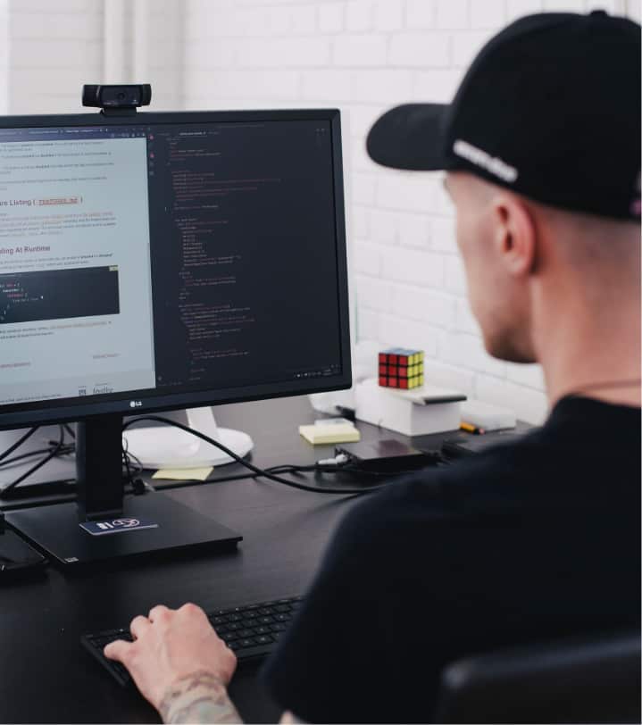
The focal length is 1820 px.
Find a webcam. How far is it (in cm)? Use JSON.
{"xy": [117, 96], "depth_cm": 231.8}
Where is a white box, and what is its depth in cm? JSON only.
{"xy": [406, 409], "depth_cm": 286.5}
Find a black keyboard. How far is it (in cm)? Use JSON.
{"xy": [227, 625], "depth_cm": 209.3}
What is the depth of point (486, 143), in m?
1.73
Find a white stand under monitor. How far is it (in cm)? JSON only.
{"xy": [187, 444], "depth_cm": 270.9}
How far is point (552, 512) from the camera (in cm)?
164.9
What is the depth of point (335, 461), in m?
2.67
